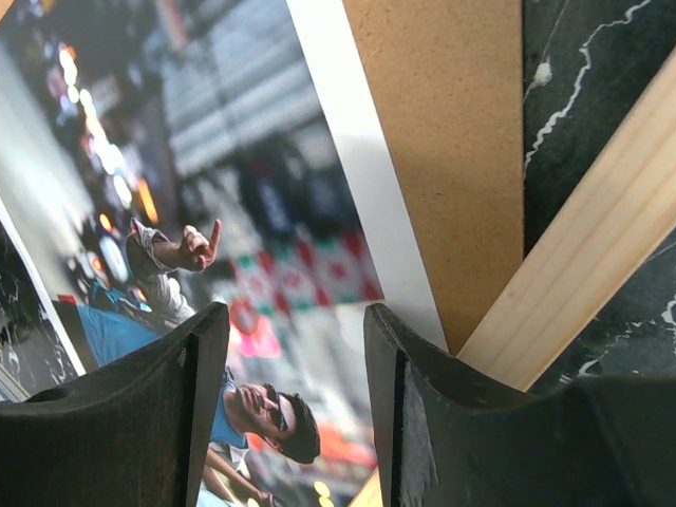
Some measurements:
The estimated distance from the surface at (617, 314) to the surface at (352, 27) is 102 mm.
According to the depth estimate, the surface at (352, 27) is 125 mm from the camera.
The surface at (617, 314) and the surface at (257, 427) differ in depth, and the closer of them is the surface at (617, 314).
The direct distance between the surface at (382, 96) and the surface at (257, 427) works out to 166 mm.
